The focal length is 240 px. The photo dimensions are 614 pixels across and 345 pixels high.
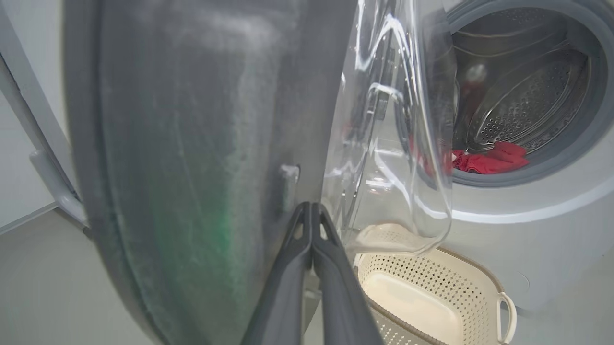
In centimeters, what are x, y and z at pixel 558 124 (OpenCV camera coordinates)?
(42.1, -10.5, 37.6)

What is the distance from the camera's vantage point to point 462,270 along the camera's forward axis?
518mm

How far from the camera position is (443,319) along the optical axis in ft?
1.751

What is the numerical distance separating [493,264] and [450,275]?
0.311ft

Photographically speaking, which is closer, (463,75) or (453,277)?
(463,75)

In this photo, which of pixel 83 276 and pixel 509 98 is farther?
pixel 83 276

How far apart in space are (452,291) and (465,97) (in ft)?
1.414

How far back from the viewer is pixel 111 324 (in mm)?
443

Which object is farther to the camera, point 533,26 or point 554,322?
point 554,322

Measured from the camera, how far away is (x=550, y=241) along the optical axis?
438 mm

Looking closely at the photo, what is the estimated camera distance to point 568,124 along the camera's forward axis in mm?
365

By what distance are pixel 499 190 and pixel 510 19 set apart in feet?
0.962

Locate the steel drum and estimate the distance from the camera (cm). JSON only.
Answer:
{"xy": [523, 106], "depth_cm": 40.3}

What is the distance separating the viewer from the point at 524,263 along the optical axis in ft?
1.596

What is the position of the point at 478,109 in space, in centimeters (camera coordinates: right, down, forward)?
(32.9, -15.0, 44.7)

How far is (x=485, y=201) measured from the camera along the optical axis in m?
0.465

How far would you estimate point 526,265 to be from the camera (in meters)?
0.486

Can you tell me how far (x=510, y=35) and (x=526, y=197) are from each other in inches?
11.23
